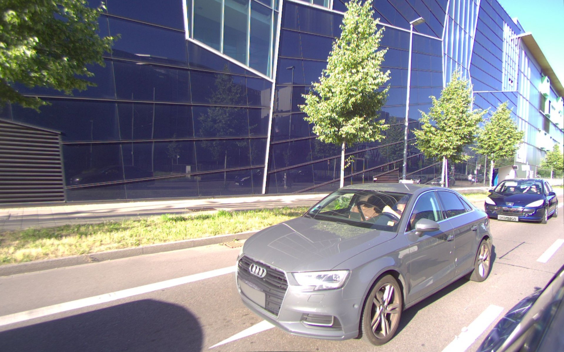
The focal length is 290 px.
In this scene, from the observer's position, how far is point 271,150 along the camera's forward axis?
14.3 meters

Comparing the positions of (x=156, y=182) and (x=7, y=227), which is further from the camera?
(x=156, y=182)

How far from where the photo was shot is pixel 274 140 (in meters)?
14.4

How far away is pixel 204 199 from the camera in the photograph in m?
11.7

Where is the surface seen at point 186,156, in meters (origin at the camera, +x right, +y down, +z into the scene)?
(-3.66, -0.61, 11.57)

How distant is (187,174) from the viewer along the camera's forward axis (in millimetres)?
11622

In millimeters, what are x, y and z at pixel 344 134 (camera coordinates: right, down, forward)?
(2200, -1219, 9699)

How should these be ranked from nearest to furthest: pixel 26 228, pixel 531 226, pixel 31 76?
pixel 31 76
pixel 26 228
pixel 531 226

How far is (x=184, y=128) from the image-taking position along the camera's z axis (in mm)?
11509

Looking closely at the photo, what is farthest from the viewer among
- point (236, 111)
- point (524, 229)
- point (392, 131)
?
point (392, 131)

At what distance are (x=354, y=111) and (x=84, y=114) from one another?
30.5ft

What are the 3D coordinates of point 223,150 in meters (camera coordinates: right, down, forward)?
(-2.36, -0.92, 12.68)

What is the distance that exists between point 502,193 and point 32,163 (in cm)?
1575

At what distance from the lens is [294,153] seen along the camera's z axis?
50.3 feet

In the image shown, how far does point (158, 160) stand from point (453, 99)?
54.7 ft

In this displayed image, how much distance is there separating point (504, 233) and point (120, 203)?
11.6m

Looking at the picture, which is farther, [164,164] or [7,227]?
[164,164]

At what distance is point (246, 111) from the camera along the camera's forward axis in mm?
13322

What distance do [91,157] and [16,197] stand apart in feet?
7.18

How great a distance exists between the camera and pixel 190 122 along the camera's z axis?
38.2 ft

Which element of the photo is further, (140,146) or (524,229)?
(140,146)

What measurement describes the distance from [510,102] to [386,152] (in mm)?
11428

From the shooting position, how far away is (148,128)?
10669 millimetres
